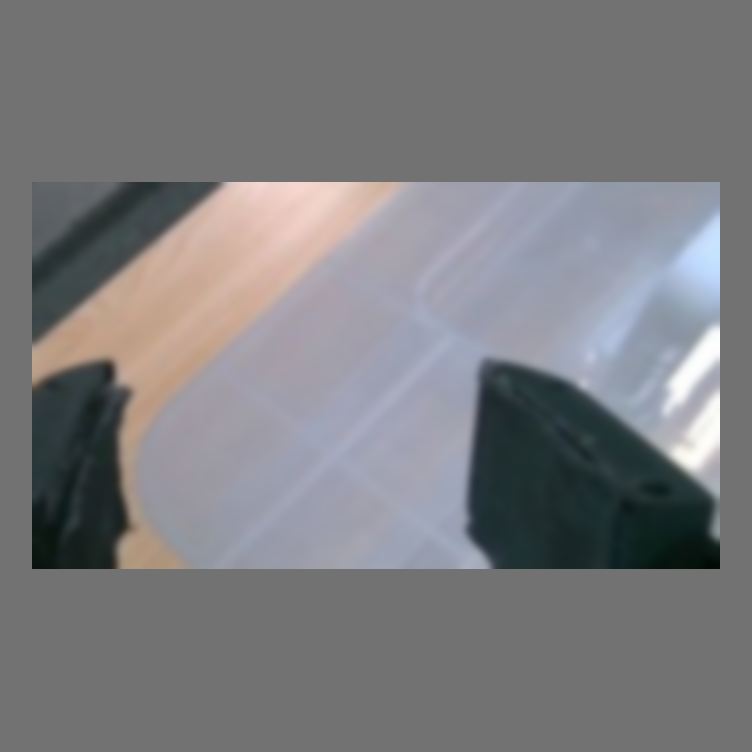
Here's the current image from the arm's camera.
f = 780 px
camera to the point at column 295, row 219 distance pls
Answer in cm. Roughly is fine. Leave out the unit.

51

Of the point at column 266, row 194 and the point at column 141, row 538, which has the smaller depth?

point at column 141, row 538

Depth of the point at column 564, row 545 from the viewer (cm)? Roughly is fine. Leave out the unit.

9

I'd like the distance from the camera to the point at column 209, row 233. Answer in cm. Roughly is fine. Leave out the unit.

51

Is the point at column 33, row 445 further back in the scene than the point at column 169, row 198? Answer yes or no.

No

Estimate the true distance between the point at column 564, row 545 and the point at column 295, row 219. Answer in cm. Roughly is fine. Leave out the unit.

45

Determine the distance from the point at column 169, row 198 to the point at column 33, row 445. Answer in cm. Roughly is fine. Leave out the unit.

149

